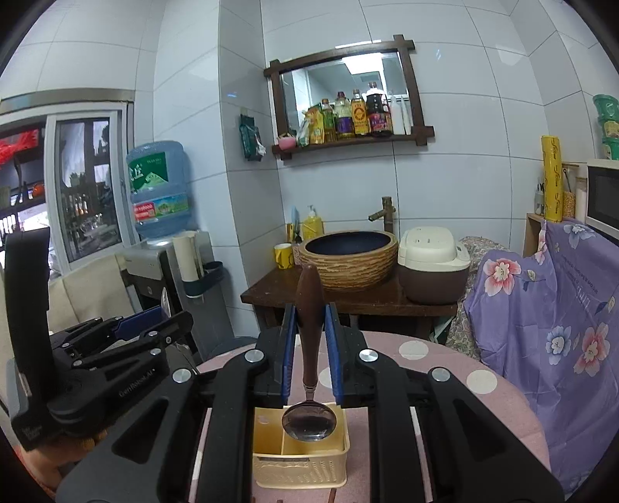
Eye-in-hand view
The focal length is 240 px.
Does pixel (446, 196) sit beyond the 80 inches mark from the camera? (Y/N) -> N.
Between pixel (157, 123) and pixel (429, 378), how far is it in inches? -> Roughly 54.2 inches.
How far away does pixel (512, 275) sit from the point where this was shot in inches? -> Roughly 20.4 inches.
Assess if pixel (157, 123) is at a larger distance from the camera than pixel (429, 378). (Y/N) -> Y.
From the camera's point of view, is pixel (184, 243) or pixel (342, 118) farther away? -> Pixel (342, 118).
